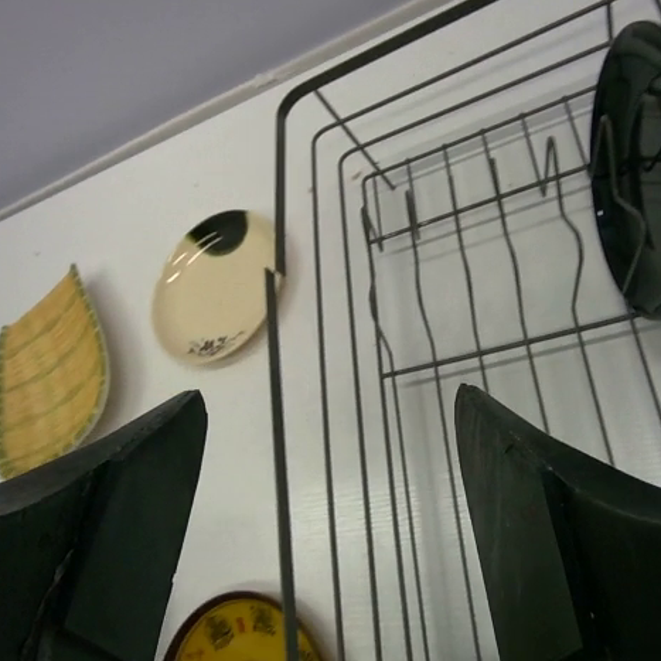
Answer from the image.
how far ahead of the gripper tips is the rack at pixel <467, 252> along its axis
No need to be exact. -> 23 cm along the approach axis.
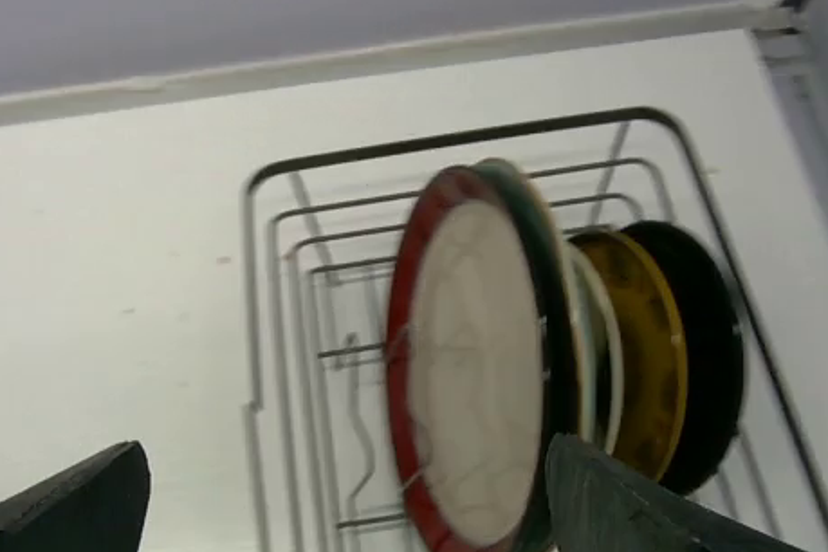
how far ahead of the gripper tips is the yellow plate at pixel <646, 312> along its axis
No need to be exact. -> 15 cm along the approach axis.
